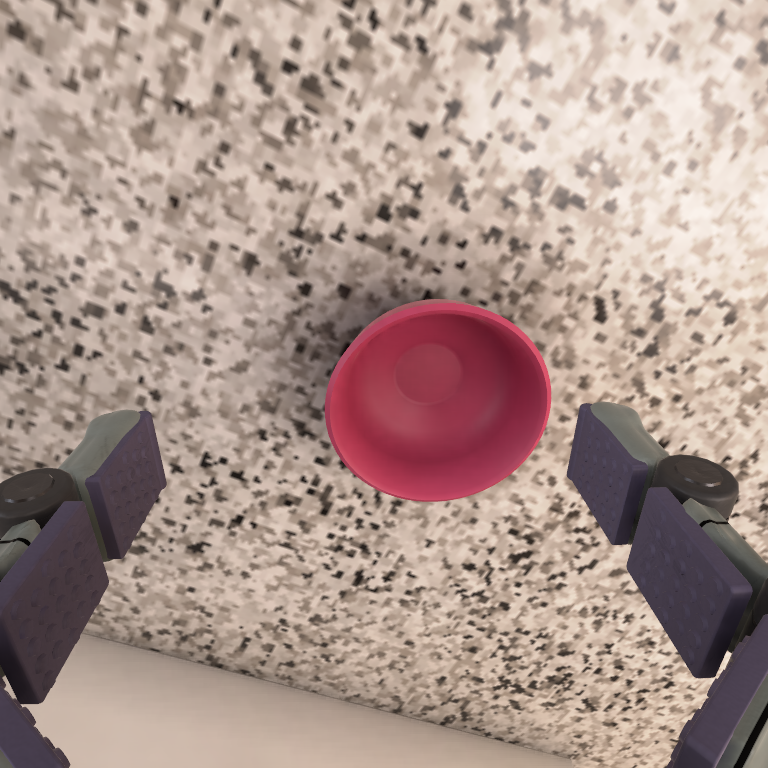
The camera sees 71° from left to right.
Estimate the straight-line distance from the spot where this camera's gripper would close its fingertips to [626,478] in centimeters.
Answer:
6.1

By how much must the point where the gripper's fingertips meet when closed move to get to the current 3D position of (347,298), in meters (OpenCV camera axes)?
(-0.011, -0.051, 0.084)

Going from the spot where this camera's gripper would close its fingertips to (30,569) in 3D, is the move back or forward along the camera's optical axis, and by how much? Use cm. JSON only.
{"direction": "back", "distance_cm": 5.4}

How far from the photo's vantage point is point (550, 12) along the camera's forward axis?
18.1 centimetres

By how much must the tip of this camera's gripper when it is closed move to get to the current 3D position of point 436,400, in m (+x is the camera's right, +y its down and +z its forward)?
(0.027, -0.008, 0.100)

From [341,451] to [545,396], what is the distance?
8.0cm

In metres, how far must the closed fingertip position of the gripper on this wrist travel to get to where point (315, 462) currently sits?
0.13

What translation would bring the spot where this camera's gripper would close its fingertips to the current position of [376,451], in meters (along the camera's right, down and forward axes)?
(0.001, 0.014, 0.088)

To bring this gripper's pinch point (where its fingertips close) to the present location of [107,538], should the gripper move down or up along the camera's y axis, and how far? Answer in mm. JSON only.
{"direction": "down", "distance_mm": 18}

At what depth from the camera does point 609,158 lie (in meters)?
0.20

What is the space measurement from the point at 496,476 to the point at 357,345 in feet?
0.27

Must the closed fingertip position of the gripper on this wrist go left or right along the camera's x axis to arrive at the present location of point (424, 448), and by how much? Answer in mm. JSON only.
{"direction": "right", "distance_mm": 22}

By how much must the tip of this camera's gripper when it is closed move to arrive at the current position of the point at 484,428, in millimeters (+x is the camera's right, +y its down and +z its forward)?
(48, 4, 95)

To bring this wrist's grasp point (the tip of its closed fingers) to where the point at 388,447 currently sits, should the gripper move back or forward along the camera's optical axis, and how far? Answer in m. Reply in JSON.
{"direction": "forward", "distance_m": 0.094}

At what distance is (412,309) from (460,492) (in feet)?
0.27

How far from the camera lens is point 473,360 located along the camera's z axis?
228 millimetres

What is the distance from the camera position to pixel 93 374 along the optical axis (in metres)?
0.23

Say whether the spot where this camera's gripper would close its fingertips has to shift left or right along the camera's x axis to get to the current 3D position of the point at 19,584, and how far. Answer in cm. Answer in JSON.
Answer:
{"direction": "left", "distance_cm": 5.3}

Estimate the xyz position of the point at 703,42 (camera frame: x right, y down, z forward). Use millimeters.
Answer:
(112, -119, 187)

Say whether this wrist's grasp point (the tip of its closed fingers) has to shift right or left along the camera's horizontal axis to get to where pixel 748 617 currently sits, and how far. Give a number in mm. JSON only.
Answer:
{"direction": "right", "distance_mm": 63}
